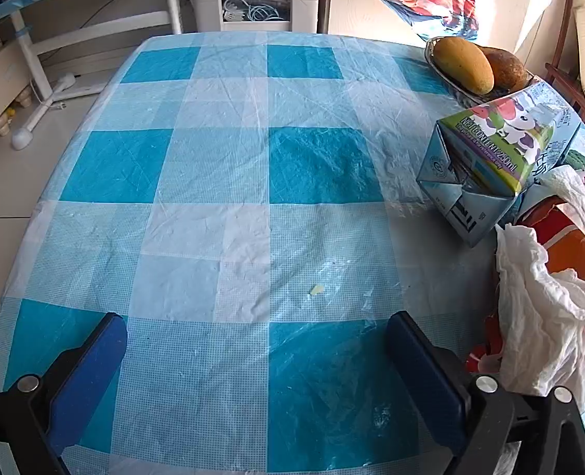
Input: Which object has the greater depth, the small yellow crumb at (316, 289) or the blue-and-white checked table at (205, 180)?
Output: blue-and-white checked table
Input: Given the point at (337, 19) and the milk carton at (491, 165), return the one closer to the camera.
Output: milk carton at (491, 165)
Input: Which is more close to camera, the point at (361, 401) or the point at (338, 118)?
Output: point at (361, 401)
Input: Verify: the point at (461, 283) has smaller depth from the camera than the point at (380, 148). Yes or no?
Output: yes
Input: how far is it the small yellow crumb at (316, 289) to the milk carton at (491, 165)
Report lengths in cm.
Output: 8.5
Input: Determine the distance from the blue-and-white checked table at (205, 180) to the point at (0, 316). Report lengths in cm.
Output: 12.4
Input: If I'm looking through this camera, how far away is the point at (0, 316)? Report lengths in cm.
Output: 9.7
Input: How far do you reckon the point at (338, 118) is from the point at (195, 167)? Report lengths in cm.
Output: 9.2
